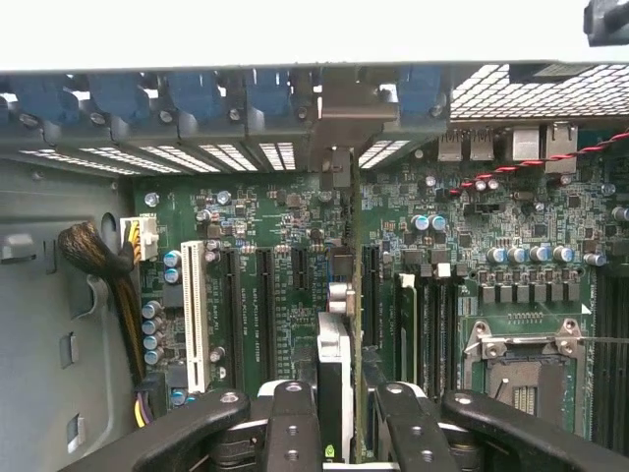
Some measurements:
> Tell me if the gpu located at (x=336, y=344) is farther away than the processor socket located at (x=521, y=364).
Nope
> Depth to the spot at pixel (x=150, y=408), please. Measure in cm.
Looks like 20.8 centimeters.
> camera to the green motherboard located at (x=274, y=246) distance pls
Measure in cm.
22.7 centimeters, roughly.
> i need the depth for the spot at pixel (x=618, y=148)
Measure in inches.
Somewhere near 8.5 inches.
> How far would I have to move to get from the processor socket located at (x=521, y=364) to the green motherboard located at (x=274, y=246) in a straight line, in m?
I get 0.166 meters.
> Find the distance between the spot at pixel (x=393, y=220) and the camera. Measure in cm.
Maybe 22.8 centimeters.
